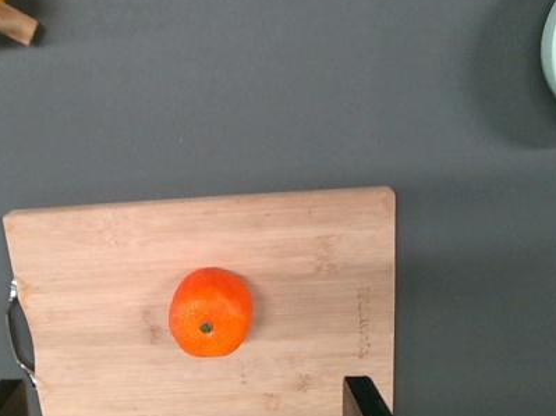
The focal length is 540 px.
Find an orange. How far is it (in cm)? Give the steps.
Location: (211, 312)
Edges: (211, 267), (211, 356)
Apparent size = 356 − 267 = 89 px
Real size ≈ 7.2 cm
Distance from the camera = focal length × real size / apparent size = 540 × 7.2 / 89 = 43.7 cm
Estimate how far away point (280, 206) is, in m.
0.45
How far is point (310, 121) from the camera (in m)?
0.44
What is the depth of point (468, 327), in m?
0.48
